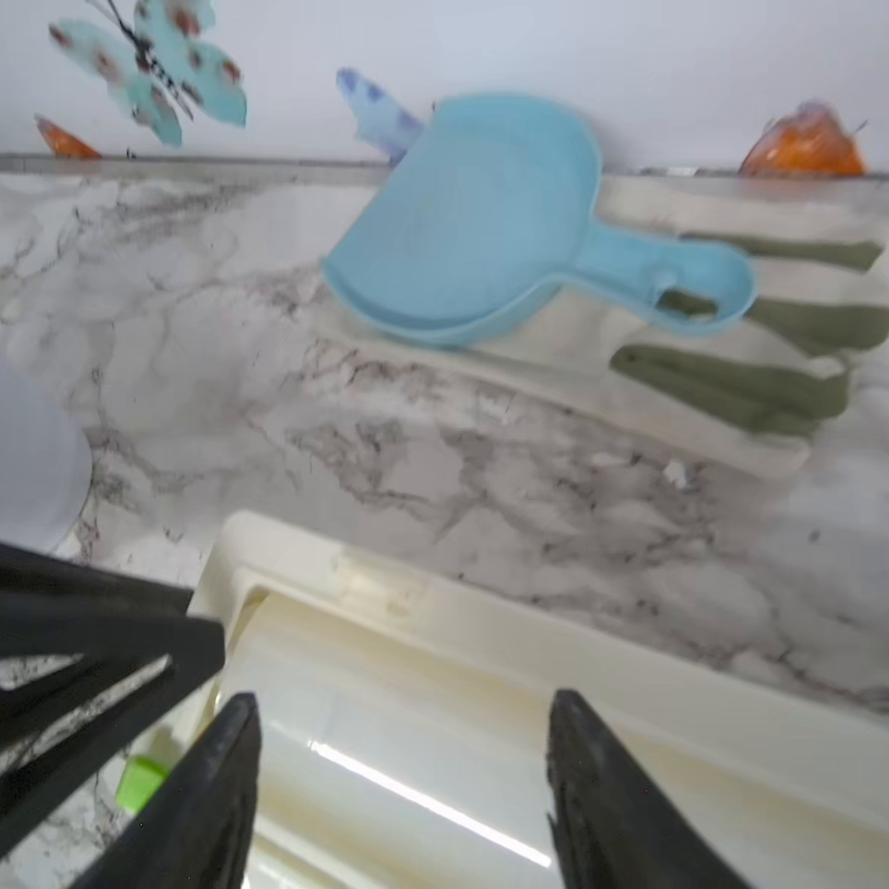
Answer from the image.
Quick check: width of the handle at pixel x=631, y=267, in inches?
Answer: 1.4
